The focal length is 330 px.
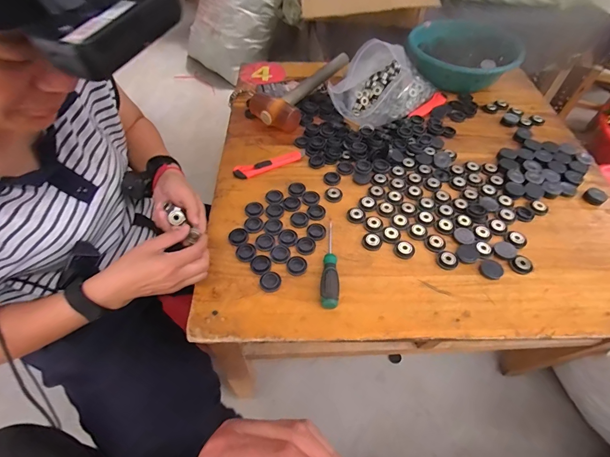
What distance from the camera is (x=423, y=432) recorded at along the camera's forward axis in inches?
30.98

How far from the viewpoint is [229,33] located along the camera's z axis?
1.586m

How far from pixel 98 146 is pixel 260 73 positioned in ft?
1.692

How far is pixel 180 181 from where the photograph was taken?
514 mm

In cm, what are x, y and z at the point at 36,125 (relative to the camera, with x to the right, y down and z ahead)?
(-27.1, -10.4, 33.3)

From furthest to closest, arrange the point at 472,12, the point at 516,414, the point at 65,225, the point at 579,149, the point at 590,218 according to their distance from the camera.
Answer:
the point at 472,12, the point at 516,414, the point at 579,149, the point at 590,218, the point at 65,225

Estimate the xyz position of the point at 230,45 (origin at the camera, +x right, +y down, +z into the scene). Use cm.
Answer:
(-36.9, -91.4, 164.6)

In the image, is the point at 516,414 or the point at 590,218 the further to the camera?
the point at 516,414

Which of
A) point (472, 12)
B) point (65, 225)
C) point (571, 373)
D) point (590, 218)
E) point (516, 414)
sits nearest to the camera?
point (65, 225)

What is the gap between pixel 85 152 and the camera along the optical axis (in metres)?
0.474

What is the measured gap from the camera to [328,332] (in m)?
0.463

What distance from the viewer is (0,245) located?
388 millimetres

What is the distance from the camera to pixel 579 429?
798 millimetres

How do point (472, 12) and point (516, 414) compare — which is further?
point (472, 12)

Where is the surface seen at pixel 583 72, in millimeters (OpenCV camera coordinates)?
(1040, -585, 1236)

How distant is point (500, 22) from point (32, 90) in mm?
1460

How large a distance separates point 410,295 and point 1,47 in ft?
1.667

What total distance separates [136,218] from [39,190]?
0.178 meters

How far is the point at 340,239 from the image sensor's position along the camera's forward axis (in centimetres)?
55.0

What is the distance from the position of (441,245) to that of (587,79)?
1255 millimetres

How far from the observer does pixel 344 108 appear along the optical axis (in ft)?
2.455

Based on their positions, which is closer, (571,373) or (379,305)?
(379,305)

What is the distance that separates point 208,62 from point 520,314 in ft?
6.025
